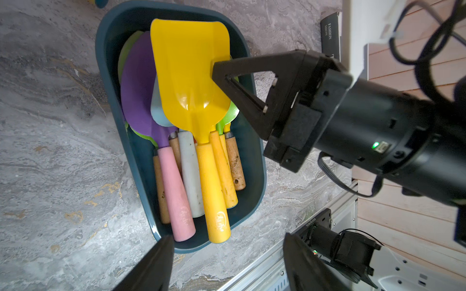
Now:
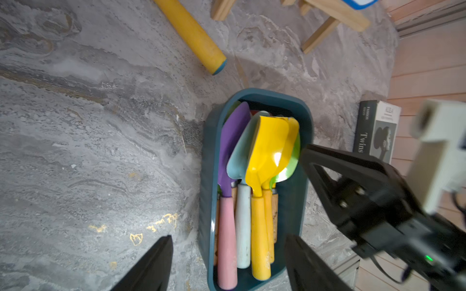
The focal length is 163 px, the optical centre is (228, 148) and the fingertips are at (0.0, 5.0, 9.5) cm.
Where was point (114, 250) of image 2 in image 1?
[51, 234]
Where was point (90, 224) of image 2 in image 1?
[4, 212]
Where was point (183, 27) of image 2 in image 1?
out of view
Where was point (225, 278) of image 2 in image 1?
[177, 230]
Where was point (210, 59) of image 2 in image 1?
out of view
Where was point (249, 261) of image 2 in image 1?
[203, 209]
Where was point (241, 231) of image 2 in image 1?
[187, 181]
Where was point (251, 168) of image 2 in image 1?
[182, 109]
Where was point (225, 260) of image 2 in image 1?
[172, 213]
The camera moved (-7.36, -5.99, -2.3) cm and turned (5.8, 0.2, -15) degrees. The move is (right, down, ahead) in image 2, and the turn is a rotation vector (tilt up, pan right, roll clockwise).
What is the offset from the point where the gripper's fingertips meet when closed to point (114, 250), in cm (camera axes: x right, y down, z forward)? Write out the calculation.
In image 1: (51, 234)
Lens distortion: small
With the camera's turn undone = (51, 234) rotated by (-5.8, -0.2, 15) degrees = (22, 204)
Disparity in x = 22 - 114 = -92 px
Pixels from centre = 22 - 228 = -206 px
Depth = (focal length · move right - pixels from centre · move ahead) / disparity = (163 · (-7.36) - (-206) · (-2.3)) / (-92) = (-1199.68 - 473.8) / (-92) = -1673.48 / (-92) = 18.2 cm
Right of the camera ≈ -12.7 cm
Down from the camera ≈ 10.7 cm
From the fingertips = (right, down, depth) - fingertips = (-12.7, 10.7, 18.2) - (0.0, 5.0, 9.5) = (-12.7, 5.7, 8.7) cm
Between the fingers? no
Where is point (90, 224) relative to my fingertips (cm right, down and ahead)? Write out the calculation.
In image 1: (4, 212)
Lens distortion: small
With the camera's turn undone = (4, 212) rotated by (-5.8, -0.2, 15) degrees = (-15, 168)
Disparity in x = -15 - 90 = -105 px
Pixels from centre = -15 - 228 = -243 px
Depth = (focal length · move right - pixels from centre · move ahead) / disparity = (163 · (-7.36) - (-243) · (-2.3)) / (-105) = (-1199.68 - 558.9) / (-105) = -1758.58 / (-105) = 16.7 cm
Right of the camera ≈ -14.2 cm
Down from the camera ≈ 7.3 cm
From the fingertips = (right, down, depth) - fingertips = (-14.2, 7.3, 16.7) - (0.0, 5.0, 9.5) = (-14.2, 2.3, 7.2) cm
Between the fingers? no
